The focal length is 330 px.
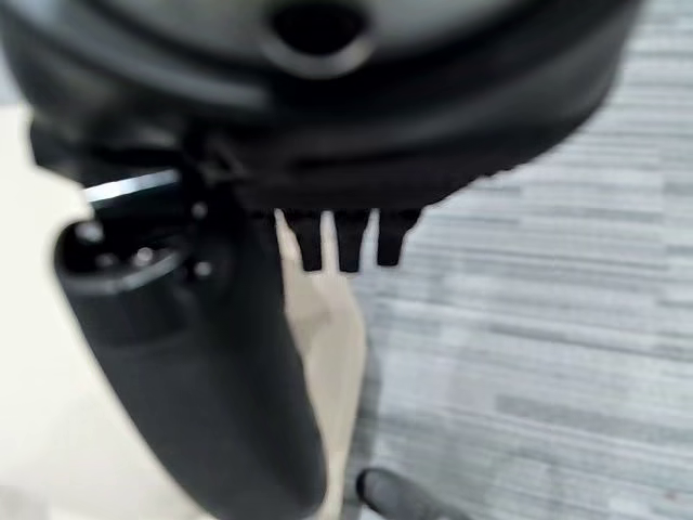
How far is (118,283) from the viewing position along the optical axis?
0.174ft

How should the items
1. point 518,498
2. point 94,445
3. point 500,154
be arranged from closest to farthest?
point 500,154
point 94,445
point 518,498

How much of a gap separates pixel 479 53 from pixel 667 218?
0.911 metres

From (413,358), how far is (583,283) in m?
0.372

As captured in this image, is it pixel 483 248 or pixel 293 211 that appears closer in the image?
pixel 293 211

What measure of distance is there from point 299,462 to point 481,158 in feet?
0.285

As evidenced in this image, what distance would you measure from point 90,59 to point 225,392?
0.197ft

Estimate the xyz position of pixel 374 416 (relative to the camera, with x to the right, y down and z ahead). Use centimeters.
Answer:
(5.5, 28.5, 64.0)

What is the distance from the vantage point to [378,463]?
61.4 centimetres

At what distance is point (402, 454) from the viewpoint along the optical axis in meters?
0.611

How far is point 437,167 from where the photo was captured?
0.059m

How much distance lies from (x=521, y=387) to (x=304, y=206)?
67.9cm

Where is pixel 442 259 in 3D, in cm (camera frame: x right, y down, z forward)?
(21.0, -2.6, 71.0)

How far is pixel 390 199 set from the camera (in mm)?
70

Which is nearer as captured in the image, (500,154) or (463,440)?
(500,154)

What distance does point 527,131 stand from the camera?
5.5cm

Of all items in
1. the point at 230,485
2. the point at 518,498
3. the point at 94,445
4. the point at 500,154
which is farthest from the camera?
the point at 518,498

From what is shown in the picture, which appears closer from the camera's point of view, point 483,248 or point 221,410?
point 221,410

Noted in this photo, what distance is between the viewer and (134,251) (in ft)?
0.197

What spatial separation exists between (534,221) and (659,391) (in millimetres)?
381

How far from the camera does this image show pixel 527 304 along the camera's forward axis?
66.0 cm

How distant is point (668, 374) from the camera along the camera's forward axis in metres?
0.582

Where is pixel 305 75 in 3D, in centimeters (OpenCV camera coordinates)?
(-0.6, -2.7, 4.6)
